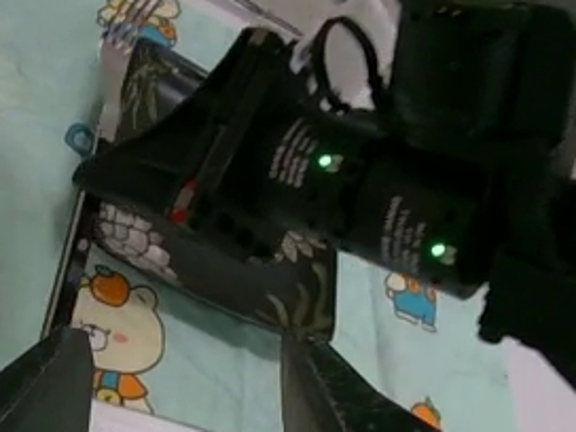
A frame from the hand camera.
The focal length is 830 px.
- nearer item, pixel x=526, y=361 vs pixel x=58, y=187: pixel x=58, y=187
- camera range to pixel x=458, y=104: 29.5 cm
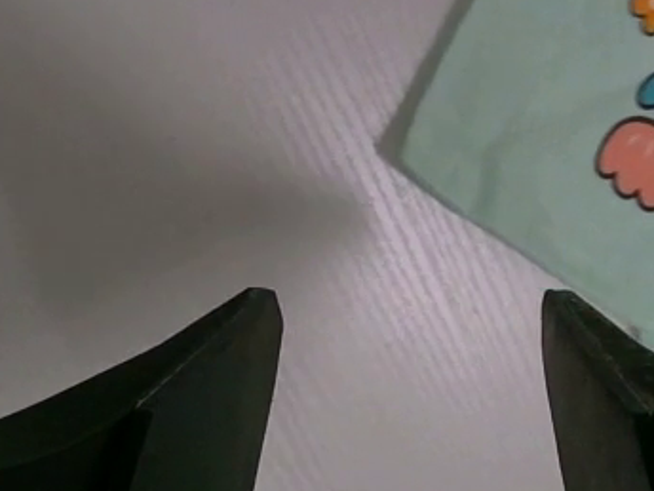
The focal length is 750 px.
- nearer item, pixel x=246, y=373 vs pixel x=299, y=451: pixel x=246, y=373
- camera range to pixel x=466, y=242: 19.3 cm
